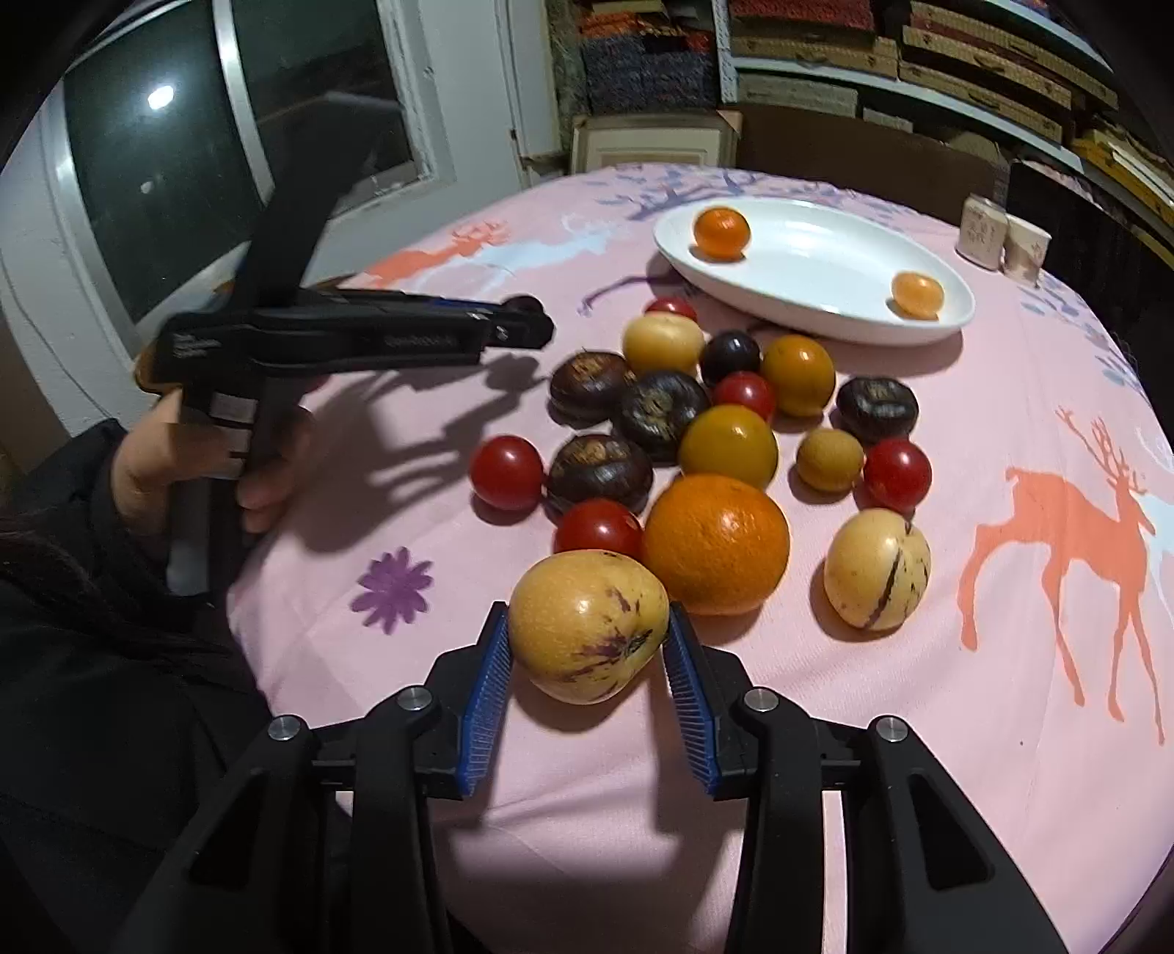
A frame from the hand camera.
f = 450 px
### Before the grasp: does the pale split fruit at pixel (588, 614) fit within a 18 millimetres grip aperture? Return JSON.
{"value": false}

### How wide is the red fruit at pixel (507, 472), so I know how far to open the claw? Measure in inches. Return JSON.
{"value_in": 1.1}

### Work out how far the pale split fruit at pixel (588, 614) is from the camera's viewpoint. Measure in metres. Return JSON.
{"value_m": 0.098}

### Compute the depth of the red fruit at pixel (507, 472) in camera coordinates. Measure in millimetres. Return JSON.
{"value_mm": 166}

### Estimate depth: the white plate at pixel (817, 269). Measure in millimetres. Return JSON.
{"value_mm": 300}

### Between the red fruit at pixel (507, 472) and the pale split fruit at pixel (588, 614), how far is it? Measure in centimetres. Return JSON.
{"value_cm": 8.3}

